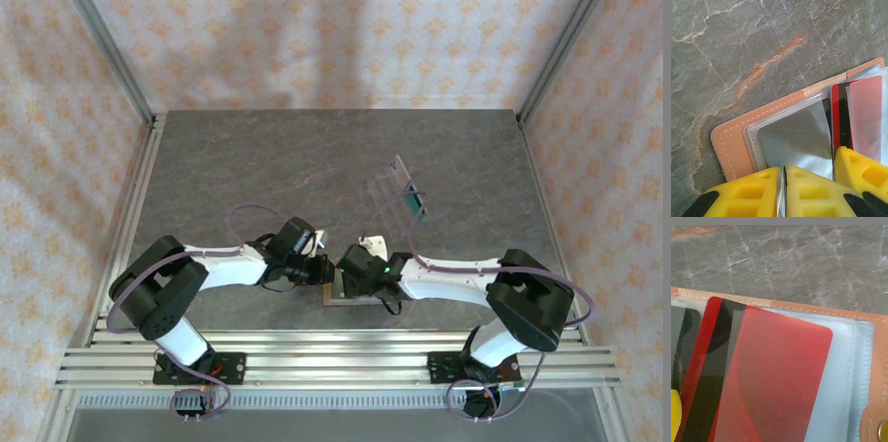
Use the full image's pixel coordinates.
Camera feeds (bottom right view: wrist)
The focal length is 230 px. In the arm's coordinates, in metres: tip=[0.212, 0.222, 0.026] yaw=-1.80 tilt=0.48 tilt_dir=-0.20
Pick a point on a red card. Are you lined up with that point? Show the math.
Red card: pixel (771, 388)
Going straight down, the gripper lands at: (798, 400)
Gap right in the picture ≈ -0.011 m
Gap up in the picture ≈ 0.006 m
Picture right, in the arm's axes = (cos(yaw), sin(yaw)) = (cos(-1.80), sin(-1.80)) = (-0.227, -0.974)
Picture up, in the arm's axes = (-sin(yaw), cos(yaw)) = (0.974, -0.227)
Move = gap right × picture right + gap up × picture up = -0.011 × (-0.227, -0.974) + 0.006 × (0.974, -0.227) = (0.008, 0.009) m
New position = tip + move = (0.212, 0.222) + (0.008, 0.009) = (0.220, 0.231) m
Distance to move = √(0.008² + 0.009²) = 0.012 m
Lined up (within 0.02 m)? 0.012 < 0.02, so yes
